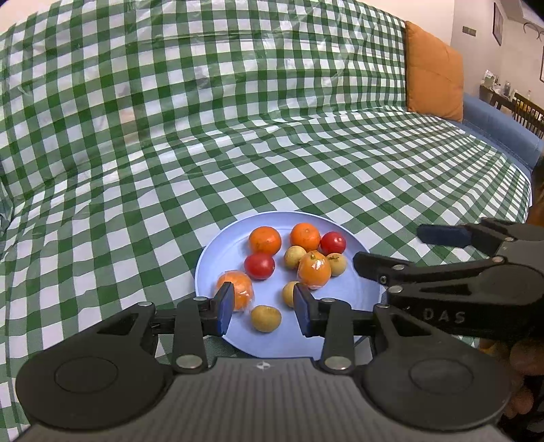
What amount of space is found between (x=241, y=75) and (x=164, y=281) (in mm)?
505

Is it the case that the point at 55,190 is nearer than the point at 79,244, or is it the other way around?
the point at 79,244

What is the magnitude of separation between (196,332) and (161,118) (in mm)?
539

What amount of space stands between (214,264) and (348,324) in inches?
8.62

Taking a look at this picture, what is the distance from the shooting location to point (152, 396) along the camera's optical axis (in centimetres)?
4.3

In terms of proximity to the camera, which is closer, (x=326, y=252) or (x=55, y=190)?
(x=326, y=252)

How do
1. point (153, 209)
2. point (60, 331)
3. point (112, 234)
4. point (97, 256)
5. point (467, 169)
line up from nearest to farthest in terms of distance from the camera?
point (60, 331), point (97, 256), point (112, 234), point (153, 209), point (467, 169)

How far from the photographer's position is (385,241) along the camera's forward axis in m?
0.327

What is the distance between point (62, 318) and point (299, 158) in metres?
0.473

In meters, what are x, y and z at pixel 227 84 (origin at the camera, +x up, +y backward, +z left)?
(0.338, -0.531, 0.090)

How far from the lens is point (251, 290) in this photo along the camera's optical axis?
243 mm

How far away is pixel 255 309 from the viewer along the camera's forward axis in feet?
0.740

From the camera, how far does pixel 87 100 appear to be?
37.6 cm

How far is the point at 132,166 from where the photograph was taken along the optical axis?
443 millimetres

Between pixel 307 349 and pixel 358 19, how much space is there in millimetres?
958

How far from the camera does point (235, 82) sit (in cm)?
53.8

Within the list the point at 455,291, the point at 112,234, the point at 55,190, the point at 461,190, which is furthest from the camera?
the point at 461,190

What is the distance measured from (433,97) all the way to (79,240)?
1309mm

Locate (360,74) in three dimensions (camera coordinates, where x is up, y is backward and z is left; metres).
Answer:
(0.511, -0.695, -0.320)

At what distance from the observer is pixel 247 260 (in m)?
0.272

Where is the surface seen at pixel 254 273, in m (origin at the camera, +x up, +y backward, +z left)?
(-0.050, -0.268, 0.011)

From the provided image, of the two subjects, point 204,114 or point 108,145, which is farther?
point 204,114

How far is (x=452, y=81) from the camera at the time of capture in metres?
0.816
